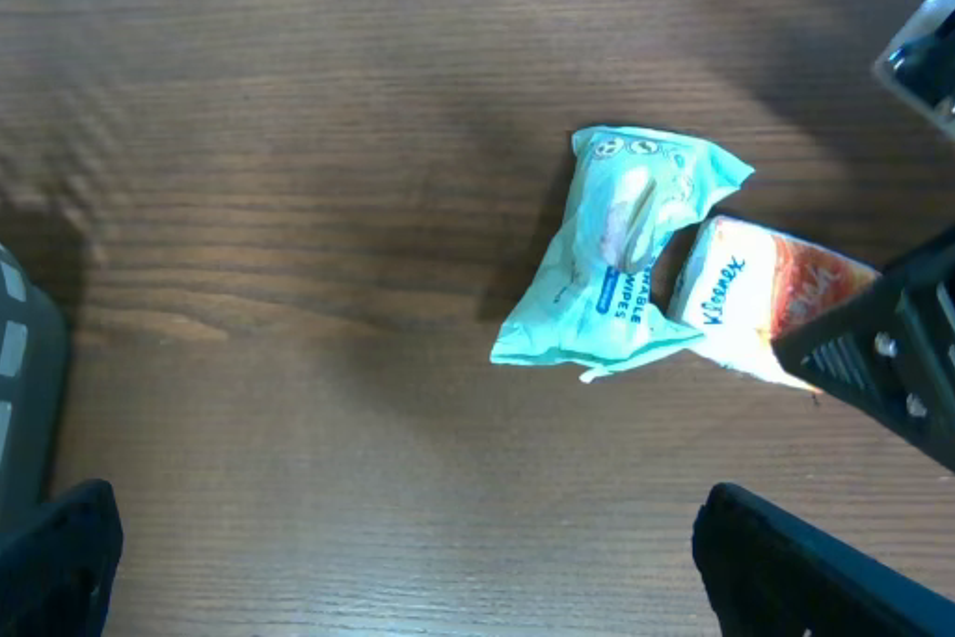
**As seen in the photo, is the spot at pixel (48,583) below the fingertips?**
yes

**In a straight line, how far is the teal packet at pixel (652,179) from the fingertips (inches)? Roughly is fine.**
8

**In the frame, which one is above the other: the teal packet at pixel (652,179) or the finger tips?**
the teal packet at pixel (652,179)

